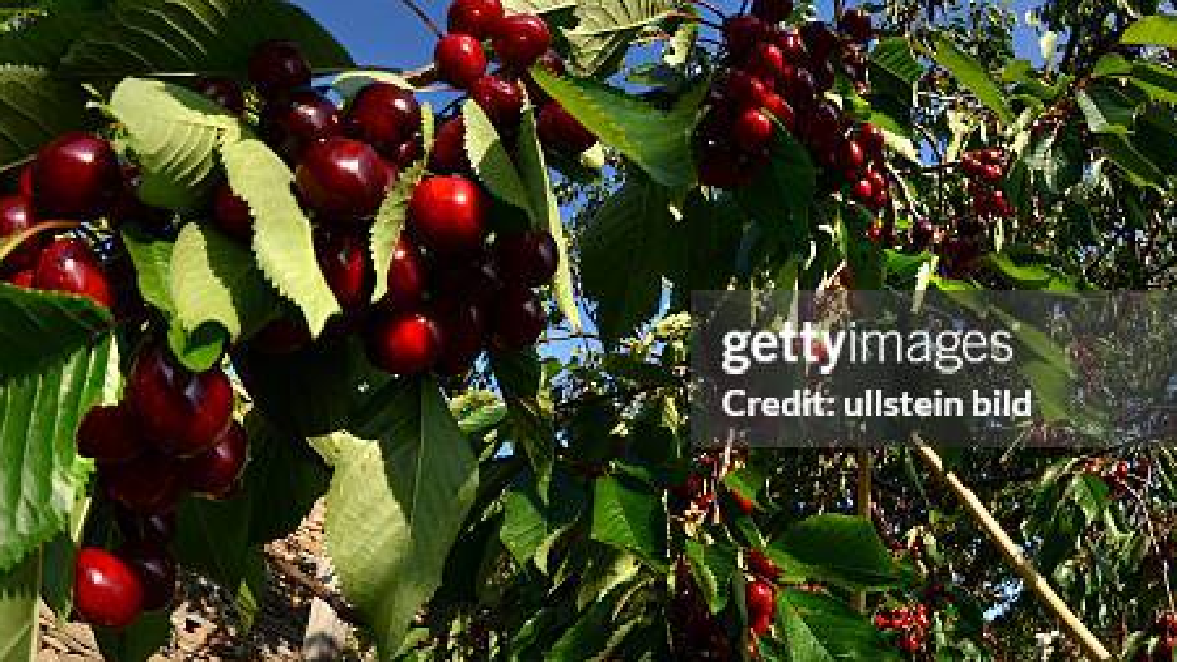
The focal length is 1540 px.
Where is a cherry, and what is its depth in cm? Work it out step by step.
Position in the image: (179, 404)
Endpoints: (134, 367), (218, 435)
Span in pixels = √((218 − 134)² + (435 − 367)²) = 108 px
Real span ≈ 2.7 cm
Distance from the camera = focal length × real span ÷ span in pixels = 1540 × 2.7 ÷ 108 = 38.5 cm
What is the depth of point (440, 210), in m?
0.431
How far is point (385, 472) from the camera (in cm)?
42.4
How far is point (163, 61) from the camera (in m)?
0.428
